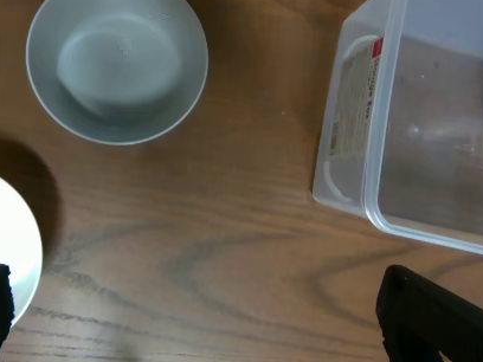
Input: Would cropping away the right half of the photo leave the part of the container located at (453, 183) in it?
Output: no
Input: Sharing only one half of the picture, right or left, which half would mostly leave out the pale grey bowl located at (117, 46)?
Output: right
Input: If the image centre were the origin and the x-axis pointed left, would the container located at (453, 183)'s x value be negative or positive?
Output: negative
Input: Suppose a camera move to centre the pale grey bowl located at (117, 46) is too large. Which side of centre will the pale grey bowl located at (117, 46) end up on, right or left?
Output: right
